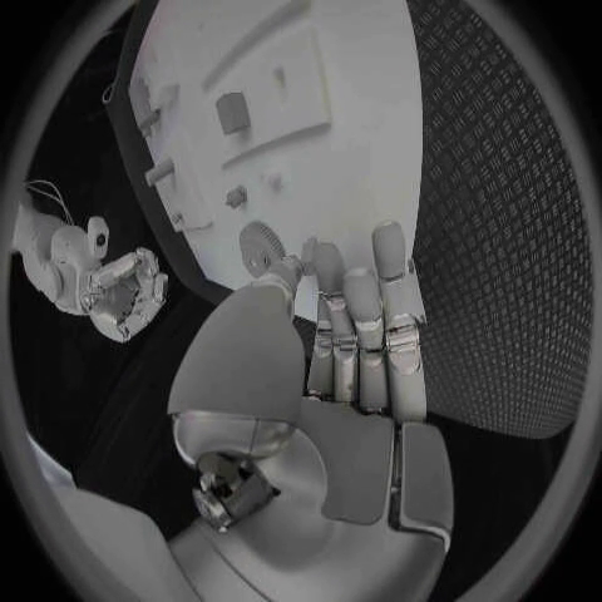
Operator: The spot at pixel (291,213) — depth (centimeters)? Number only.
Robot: 13.9
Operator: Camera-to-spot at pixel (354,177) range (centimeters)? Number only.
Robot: 9.7
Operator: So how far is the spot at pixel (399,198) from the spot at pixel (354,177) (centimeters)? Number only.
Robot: 3.1
